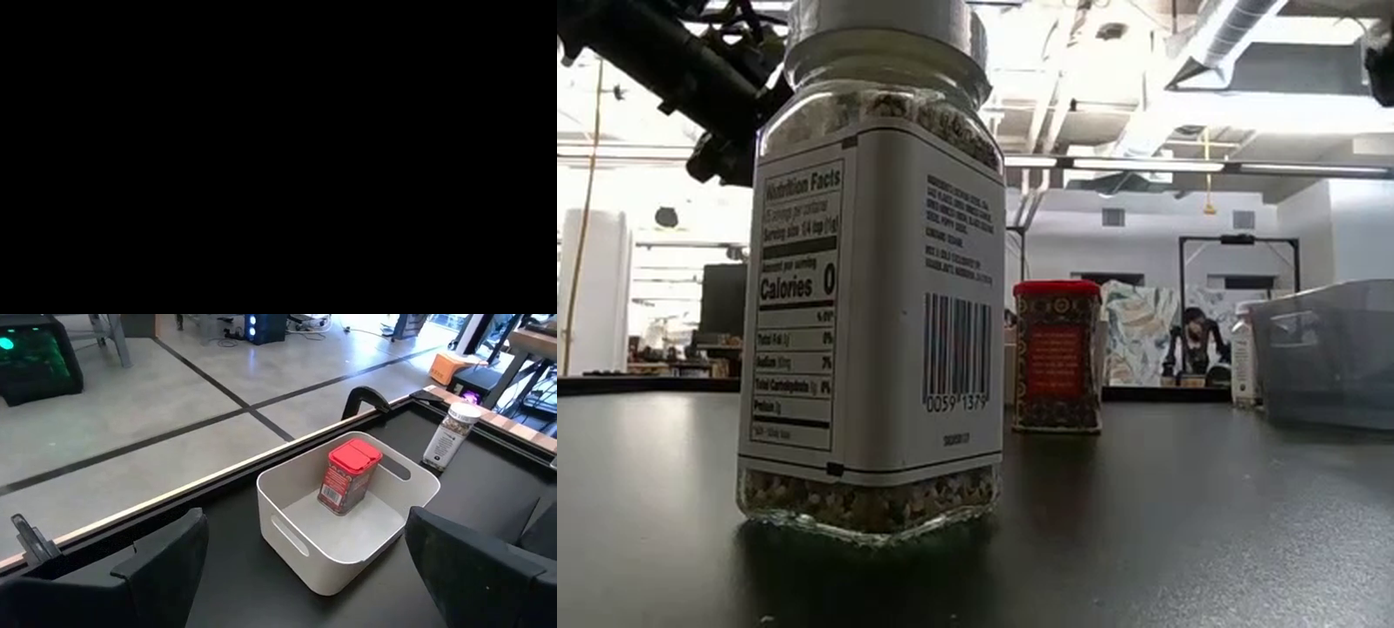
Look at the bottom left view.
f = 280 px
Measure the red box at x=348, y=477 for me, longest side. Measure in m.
0.101 meters

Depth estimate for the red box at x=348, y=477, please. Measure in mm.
336 millimeters

